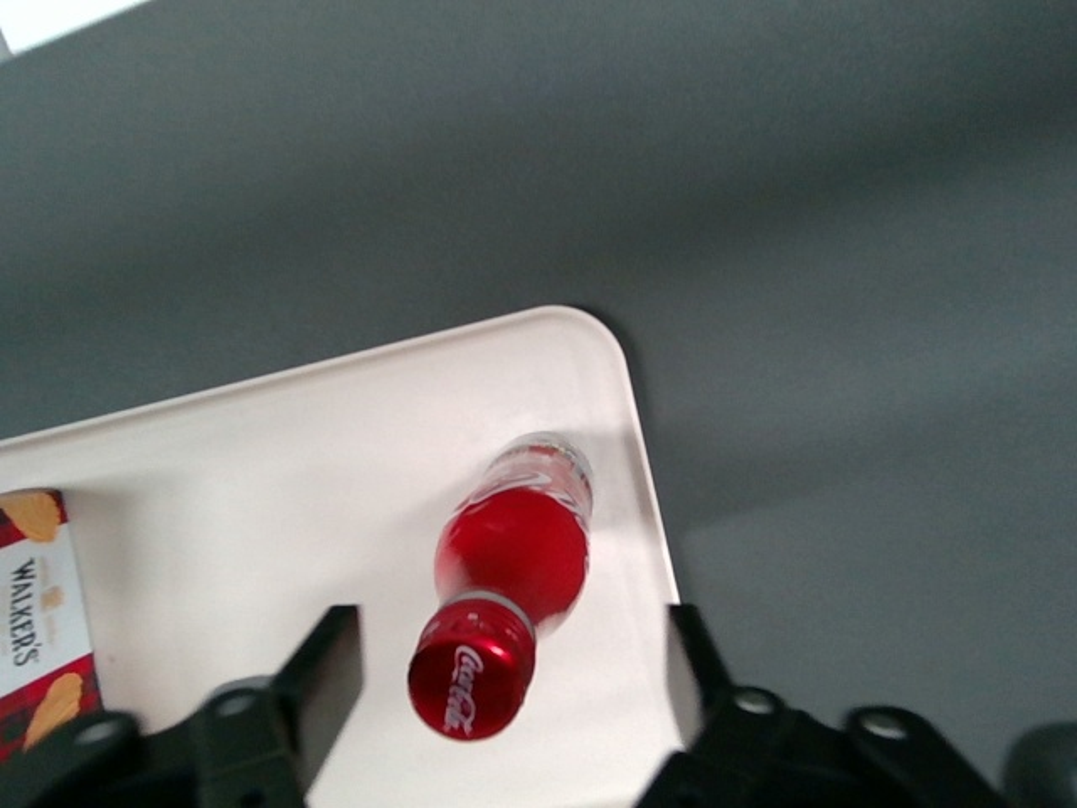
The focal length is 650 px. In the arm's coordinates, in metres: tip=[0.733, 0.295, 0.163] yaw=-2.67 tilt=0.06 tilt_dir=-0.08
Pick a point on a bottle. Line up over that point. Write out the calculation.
Bottle: at (515, 564)
Spot straight below the gripper: (505, 627)
Offset right in the picture ≈ -0.001 m
Offset up in the picture ≈ 0.004 m
Picture right, in the arm's axes = (cos(yaw), sin(yaw)) = (cos(-2.67), sin(-2.67)) = (-0.891, -0.454)
Picture up, in the arm's axes = (-sin(yaw), cos(yaw)) = (0.454, -0.891)
Move = offset right × picture right + offset up × picture up = -0.001 × (-0.891, -0.454) + 0.004 × (0.454, -0.891) = (0.003, -0.003) m
Target = tip + move = (0.733, 0.295) + (0.003, -0.003) = (0.736, 0.292) m
Distance to move = √(0.003² + (-0.003)²) = 0.004 m
Lined up before moving (within 0.02 m)? 0.004 < 0.02, so yes
